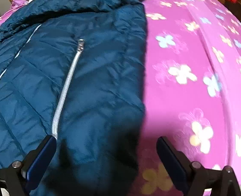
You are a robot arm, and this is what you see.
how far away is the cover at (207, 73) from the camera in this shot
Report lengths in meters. Approximately 0.178 meters
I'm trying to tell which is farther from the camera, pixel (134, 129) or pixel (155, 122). Pixel (155, 122)
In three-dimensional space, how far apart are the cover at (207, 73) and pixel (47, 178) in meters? Approximately 0.261 meters
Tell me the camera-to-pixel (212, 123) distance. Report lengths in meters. Approximately 0.141 meters
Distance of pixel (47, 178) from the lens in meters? Approximately 0.102 meters
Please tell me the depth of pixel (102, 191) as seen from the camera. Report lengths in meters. Approximately 0.092 meters
